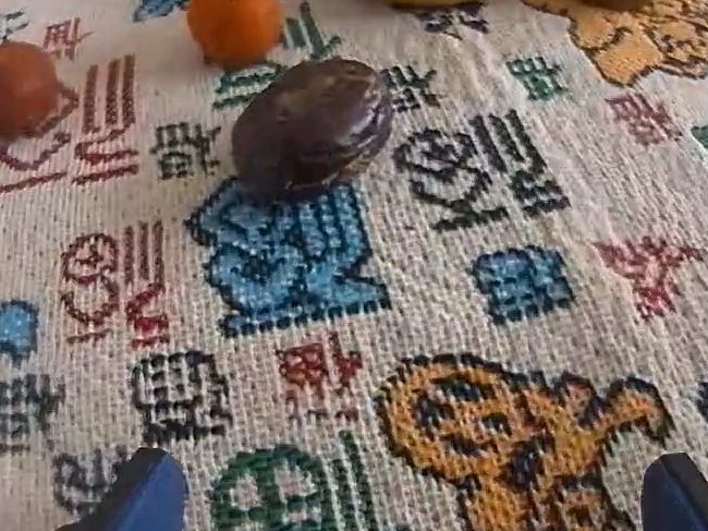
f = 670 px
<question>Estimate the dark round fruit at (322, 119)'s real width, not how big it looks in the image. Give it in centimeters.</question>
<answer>About 4.0 cm</answer>
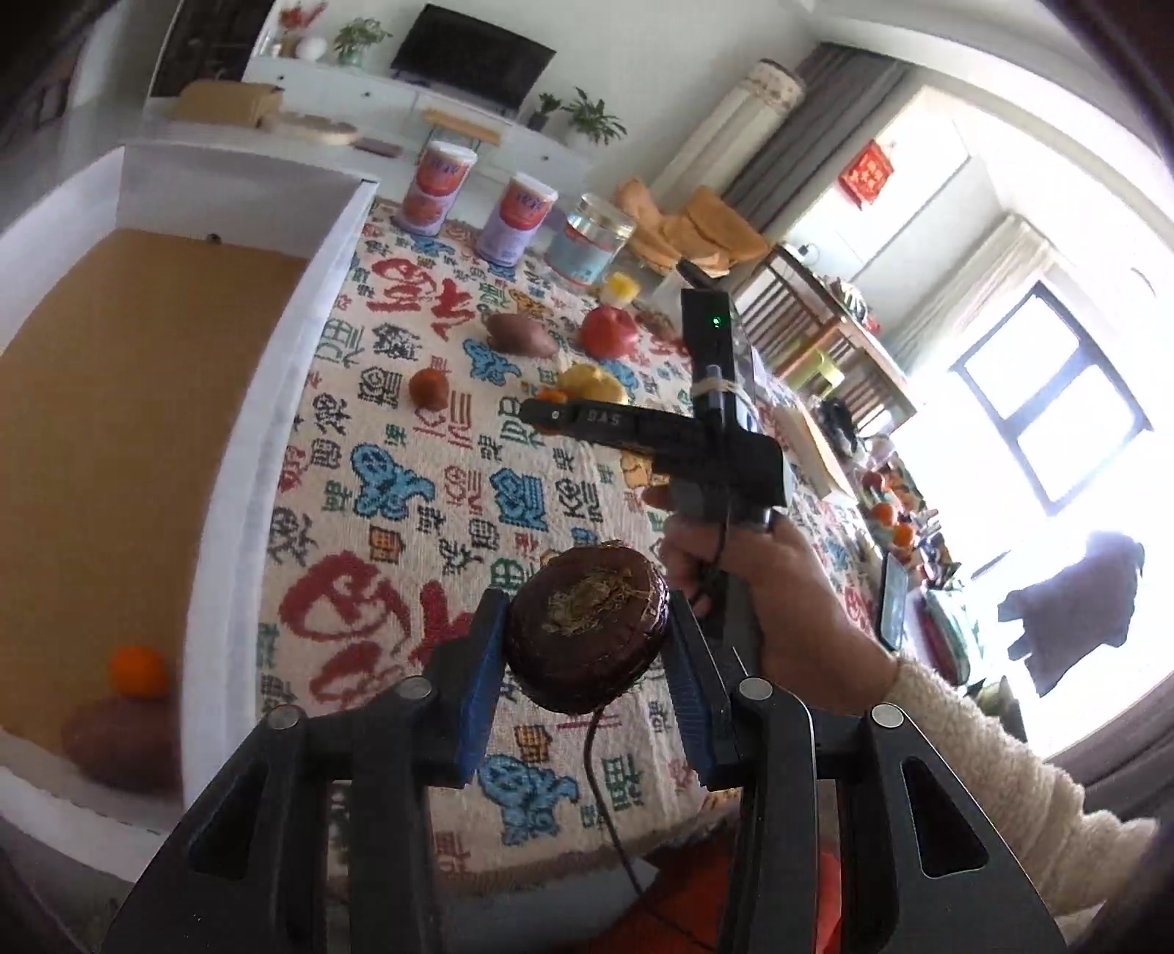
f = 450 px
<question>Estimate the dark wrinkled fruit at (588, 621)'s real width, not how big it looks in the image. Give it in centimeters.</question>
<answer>About 4.4 cm</answer>
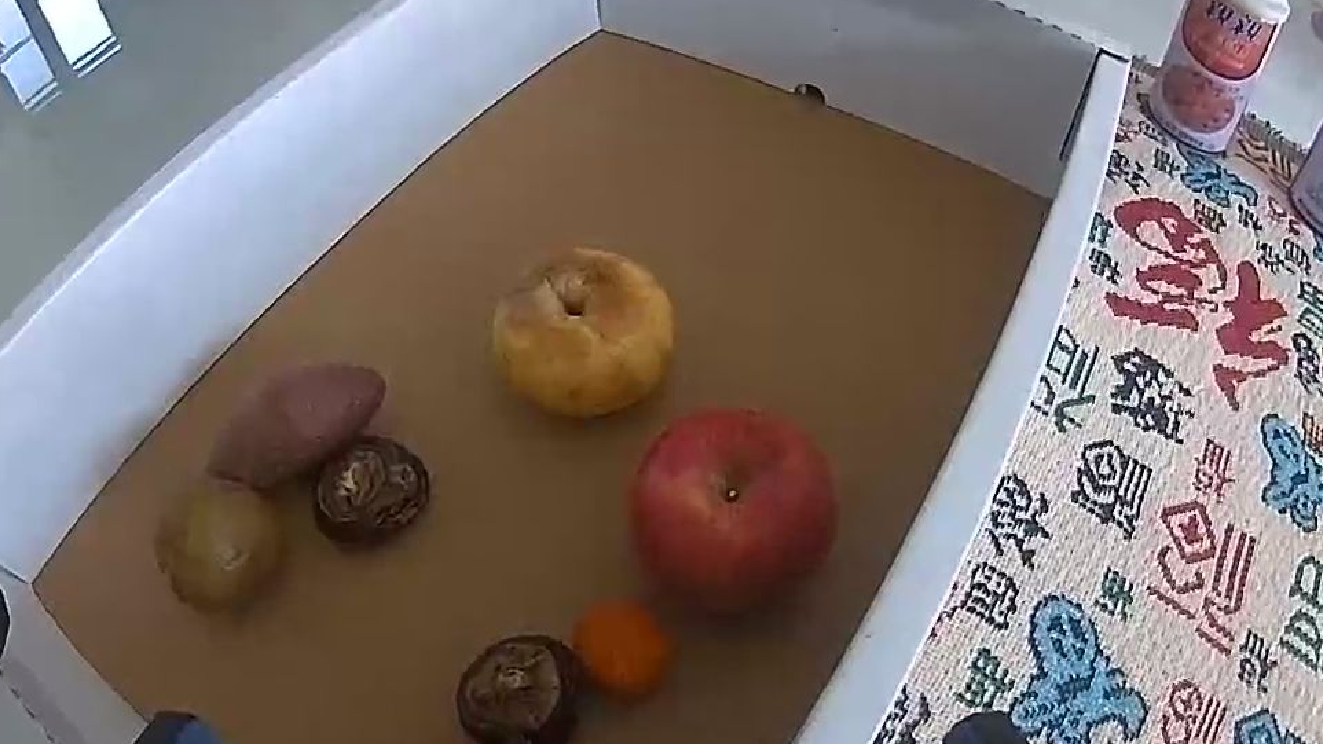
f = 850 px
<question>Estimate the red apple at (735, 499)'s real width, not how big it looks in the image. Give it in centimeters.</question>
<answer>About 6.2 cm</answer>
